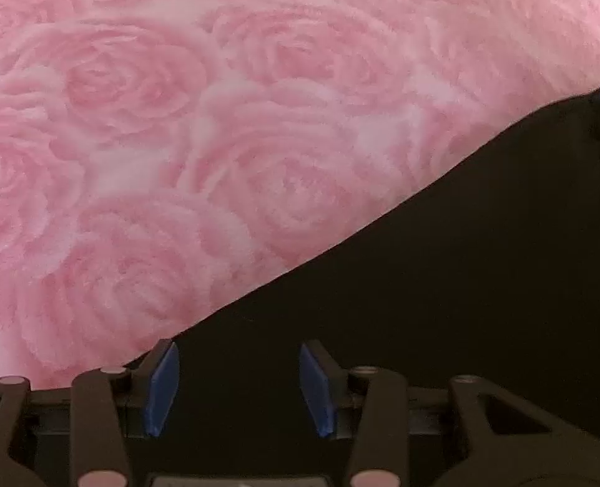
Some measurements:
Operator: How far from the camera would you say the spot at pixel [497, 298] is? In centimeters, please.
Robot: 21.4 centimeters
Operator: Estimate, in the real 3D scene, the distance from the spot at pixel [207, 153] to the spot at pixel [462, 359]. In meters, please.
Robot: 0.158 meters
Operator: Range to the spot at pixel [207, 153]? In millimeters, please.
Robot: 234 millimeters
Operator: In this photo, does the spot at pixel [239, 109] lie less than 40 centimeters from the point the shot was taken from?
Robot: yes
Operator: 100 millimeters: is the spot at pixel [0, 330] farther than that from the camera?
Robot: yes
